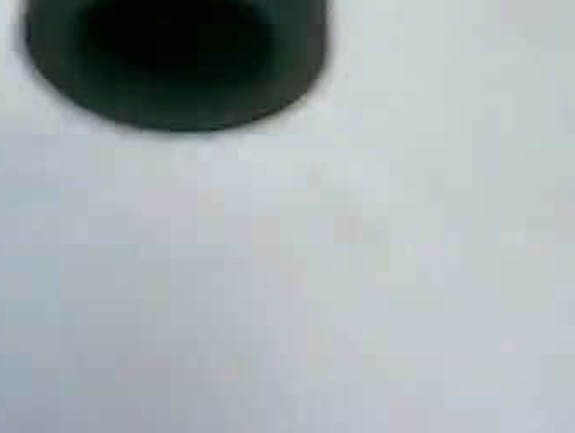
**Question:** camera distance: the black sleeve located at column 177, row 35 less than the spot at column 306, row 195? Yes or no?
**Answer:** Yes

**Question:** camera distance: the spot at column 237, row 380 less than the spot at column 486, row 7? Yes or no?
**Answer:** No

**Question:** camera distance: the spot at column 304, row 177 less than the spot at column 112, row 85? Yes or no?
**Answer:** No

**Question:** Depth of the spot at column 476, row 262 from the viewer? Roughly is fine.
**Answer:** The spot at column 476, row 262 sits about 0.19m away.

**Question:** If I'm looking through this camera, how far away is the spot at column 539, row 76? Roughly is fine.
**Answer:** 0.17m from the camera.

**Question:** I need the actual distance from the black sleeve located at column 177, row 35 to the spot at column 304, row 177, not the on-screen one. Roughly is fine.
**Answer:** Roughly 0.11m.

